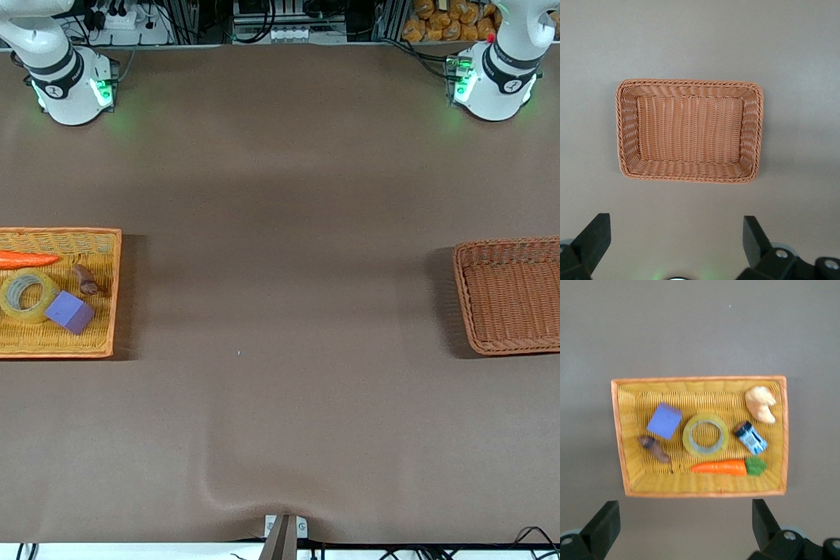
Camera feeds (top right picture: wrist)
Question: how far left or right do the fingers have to go to be in line with the brown wicker basket located at 690,83
Answer: 7 millimetres right

Question: How far does the hand have to reach forward to get level with the brown wicker basket located at 690,83?
Answer: 369 millimetres

